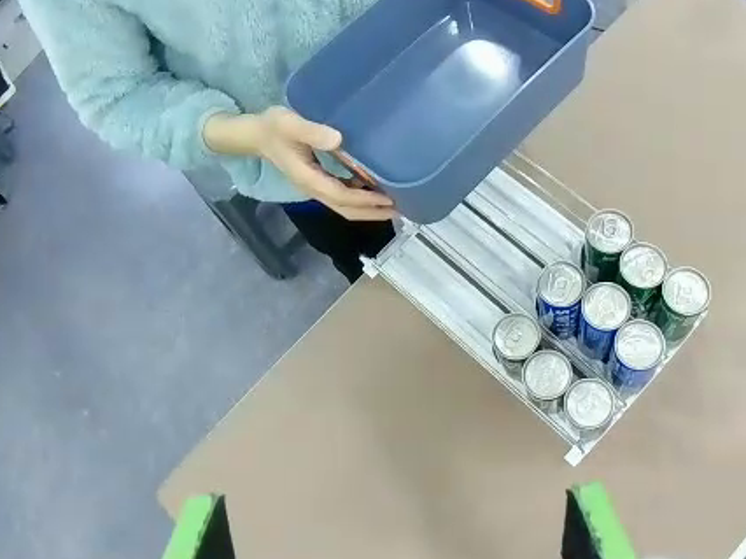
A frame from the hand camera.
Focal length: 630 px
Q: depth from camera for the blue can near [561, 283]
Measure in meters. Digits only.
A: 0.638
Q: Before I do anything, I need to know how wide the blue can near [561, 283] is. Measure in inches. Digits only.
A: 1.9
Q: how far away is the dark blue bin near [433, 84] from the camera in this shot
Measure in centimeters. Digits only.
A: 64.2
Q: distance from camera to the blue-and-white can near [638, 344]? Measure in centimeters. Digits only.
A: 59.7
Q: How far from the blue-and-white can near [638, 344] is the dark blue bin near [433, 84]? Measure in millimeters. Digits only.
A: 342
